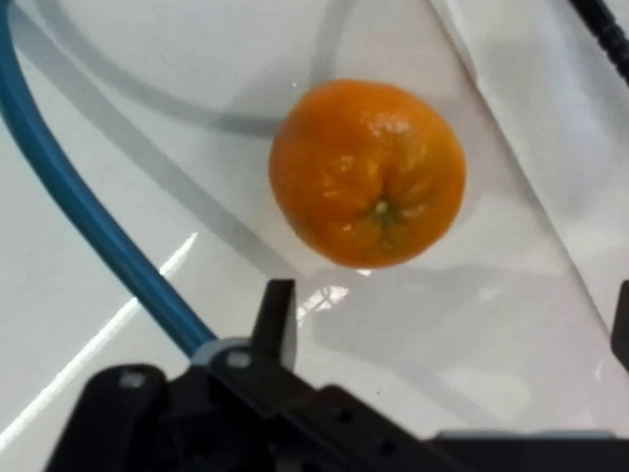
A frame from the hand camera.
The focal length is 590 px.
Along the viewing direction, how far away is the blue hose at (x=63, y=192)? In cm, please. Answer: 14
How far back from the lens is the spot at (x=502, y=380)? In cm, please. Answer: 21
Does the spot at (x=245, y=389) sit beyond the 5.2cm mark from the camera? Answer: Yes
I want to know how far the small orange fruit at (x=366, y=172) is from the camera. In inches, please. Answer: 6
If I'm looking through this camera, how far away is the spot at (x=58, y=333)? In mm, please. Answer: 206
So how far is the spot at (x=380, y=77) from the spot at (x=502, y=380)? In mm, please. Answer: 117
